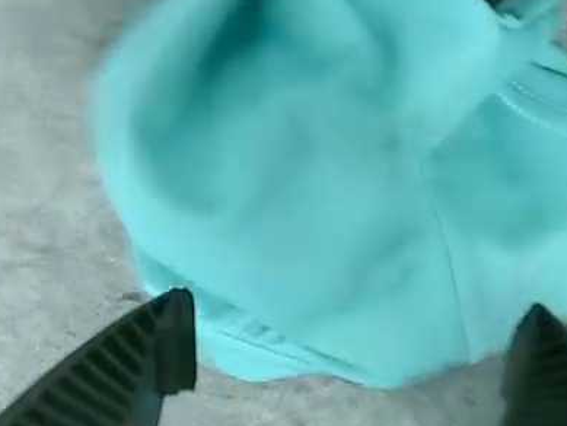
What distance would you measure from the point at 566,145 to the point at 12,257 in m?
0.224

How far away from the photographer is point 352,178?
200 millimetres

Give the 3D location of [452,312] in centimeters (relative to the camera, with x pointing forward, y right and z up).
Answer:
(20.8, 5.2, -3.1)

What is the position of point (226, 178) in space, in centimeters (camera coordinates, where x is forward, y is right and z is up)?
(19.9, -1.7, 1.0)

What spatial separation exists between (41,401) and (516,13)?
174 millimetres

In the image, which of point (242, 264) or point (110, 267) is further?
point (110, 267)

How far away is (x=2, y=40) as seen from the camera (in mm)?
267

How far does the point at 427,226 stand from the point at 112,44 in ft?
0.472

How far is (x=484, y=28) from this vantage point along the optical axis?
0.191 metres

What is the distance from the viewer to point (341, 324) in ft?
0.684

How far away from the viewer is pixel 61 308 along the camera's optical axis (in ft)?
0.933

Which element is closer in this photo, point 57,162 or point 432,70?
point 432,70

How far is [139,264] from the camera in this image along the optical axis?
10.13 inches

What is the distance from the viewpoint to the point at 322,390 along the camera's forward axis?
10.52 inches

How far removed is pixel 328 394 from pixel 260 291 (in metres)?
0.081

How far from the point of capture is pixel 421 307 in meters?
0.207

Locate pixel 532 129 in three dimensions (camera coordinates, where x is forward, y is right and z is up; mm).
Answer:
(211, 77, 26)

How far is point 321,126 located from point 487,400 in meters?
0.129

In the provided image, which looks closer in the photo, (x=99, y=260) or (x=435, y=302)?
(x=435, y=302)

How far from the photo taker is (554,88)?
0.710 feet

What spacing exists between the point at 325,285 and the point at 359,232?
0.063 feet
